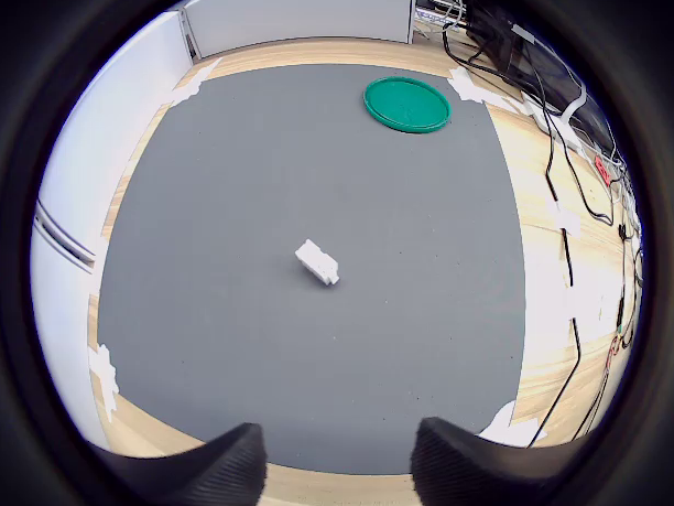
1. Work out how far the point at (271, 444) is from the camera's viewpoint. [cm]
17.1 cm.
2. the point at (332, 54) further than 50 cm from cam
No.
3. Pick the nearer of the point at (539, 363) and the point at (258, 68).
The point at (539, 363).
4. The point at (373, 477) or the point at (383, 55), which one's closer?
The point at (373, 477).
5. How far away from the viewer does the point at (231, 423) sit? [cm]
17.7 cm.
6. I want to know how far the point at (271, 444) is from the point at (332, 54). [cm]
40.8 cm.
